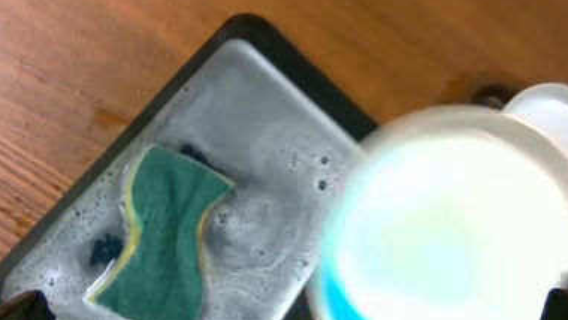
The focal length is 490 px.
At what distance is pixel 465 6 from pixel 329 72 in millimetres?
191

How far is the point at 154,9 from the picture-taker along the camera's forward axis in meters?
0.380

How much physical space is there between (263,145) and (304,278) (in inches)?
4.33

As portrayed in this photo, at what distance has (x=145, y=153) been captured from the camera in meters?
0.356

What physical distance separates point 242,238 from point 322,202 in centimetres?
7.3

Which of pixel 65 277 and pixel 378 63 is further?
pixel 378 63

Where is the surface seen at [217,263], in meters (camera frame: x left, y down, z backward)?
(0.049, 0.076, -0.362)

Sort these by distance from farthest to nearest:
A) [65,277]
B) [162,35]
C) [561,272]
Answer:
[162,35], [65,277], [561,272]

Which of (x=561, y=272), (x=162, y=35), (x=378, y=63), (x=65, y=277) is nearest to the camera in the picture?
(x=561, y=272)

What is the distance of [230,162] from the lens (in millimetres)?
379

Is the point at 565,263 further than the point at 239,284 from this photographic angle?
No

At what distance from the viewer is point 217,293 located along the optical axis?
14.11 inches

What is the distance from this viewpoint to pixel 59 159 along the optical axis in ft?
1.112

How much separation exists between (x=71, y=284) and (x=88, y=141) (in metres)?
0.098

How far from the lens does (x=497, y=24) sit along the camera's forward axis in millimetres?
520

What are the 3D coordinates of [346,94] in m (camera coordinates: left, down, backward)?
(-0.056, -0.058, -0.432)

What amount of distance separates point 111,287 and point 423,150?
225 millimetres

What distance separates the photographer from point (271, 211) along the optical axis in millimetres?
384

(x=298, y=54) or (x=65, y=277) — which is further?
(x=298, y=54)

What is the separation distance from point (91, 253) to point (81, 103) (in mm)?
106

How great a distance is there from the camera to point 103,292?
1.088 ft

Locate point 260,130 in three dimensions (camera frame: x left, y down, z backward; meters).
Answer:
(0.018, -0.024, -0.392)

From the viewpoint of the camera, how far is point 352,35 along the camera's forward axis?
0.446 metres
